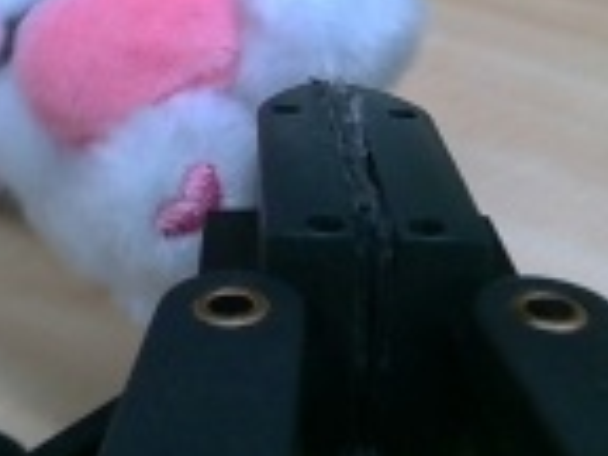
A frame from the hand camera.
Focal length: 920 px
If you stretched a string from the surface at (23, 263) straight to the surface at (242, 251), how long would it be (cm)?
about 6.3 centimetres
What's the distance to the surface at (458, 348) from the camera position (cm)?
about 7.8 centimetres
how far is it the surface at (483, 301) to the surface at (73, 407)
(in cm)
about 7.4 centimetres
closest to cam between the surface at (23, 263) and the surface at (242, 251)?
the surface at (242, 251)
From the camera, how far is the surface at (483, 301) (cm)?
about 7.6 centimetres
